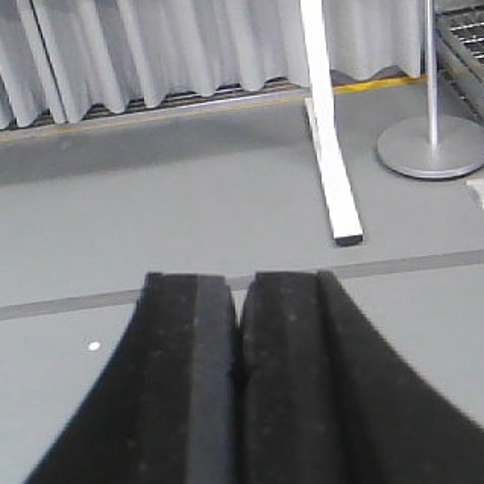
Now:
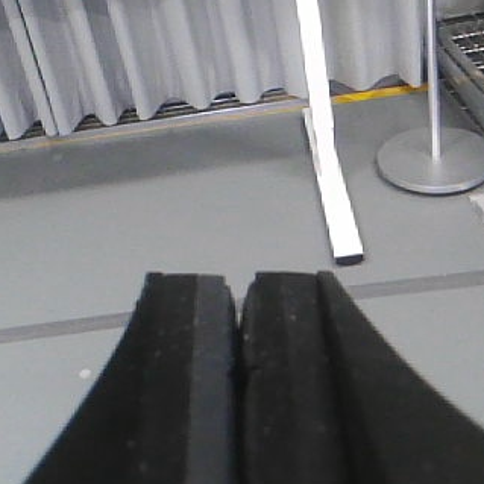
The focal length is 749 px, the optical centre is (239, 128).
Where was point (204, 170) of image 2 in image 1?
[208, 157]
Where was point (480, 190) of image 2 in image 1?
[476, 175]
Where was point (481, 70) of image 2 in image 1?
[479, 60]
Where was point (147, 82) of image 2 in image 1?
[155, 72]
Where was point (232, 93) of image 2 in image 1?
[237, 82]
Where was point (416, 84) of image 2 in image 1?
[415, 74]
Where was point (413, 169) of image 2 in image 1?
[412, 155]
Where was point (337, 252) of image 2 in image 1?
[337, 233]
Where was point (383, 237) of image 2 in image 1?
[382, 219]
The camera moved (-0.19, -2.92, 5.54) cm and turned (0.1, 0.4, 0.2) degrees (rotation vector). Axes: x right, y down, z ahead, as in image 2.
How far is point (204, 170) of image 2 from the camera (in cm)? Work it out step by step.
Same point in image 1: (208, 157)
Lens distortion: small
With the camera's turn undone = (208, 157) rotated by (-0.1, -0.4, -0.2) degrees = (203, 158)
Shift in y = 158 - 170 = -12 px
Pixels from centre = 158 - 128 = 30 px
Depth = (focal length * move down - pixels from centre * move ahead) / shift = (749 * (-2.92) - 30 * 5.54) / (-12) = (-2187.08 - 166.2) / (-12) = -2353.28 / (-12) = 196.1 cm
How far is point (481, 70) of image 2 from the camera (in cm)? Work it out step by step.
Same point in image 1: (479, 60)
Lens distortion: small
With the camera's turn undone = (479, 60) rotated by (-0.1, -0.4, -0.2) degrees = (473, 61)
Shift in y = 61 - 70 = -9 px, too small to triangulate
Depth ≈ 180.3 cm
